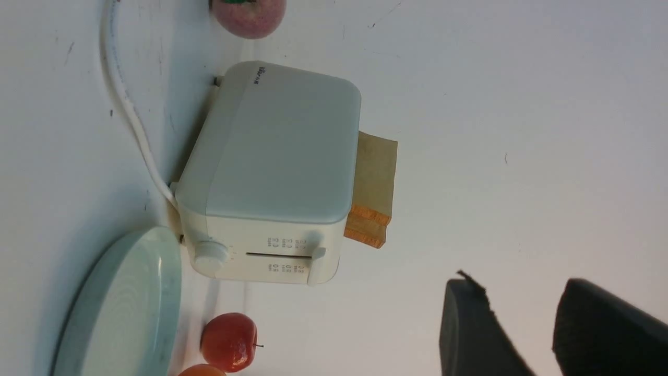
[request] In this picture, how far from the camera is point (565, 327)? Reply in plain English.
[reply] Along the camera's viewing axis, point (565, 327) is 0.109 meters out.
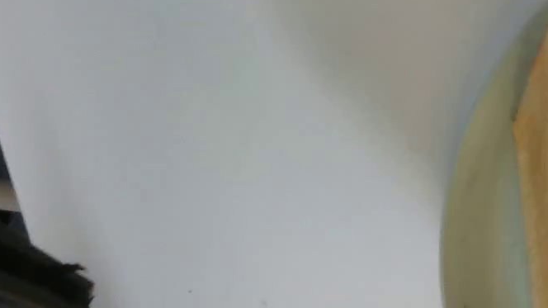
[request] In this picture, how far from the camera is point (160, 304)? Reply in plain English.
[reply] Along the camera's viewing axis, point (160, 304) is 0.411 meters out.
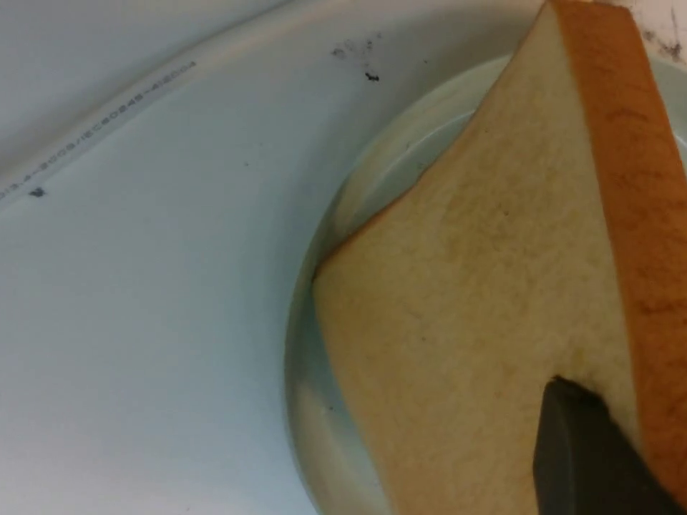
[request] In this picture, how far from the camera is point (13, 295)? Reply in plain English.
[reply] Along the camera's viewing axis, point (13, 295) is 0.190 meters out.
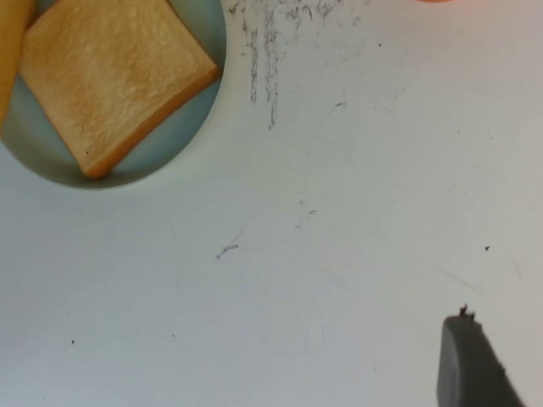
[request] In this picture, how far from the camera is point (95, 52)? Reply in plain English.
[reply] Along the camera's viewing axis, point (95, 52) is 0.394 meters out.
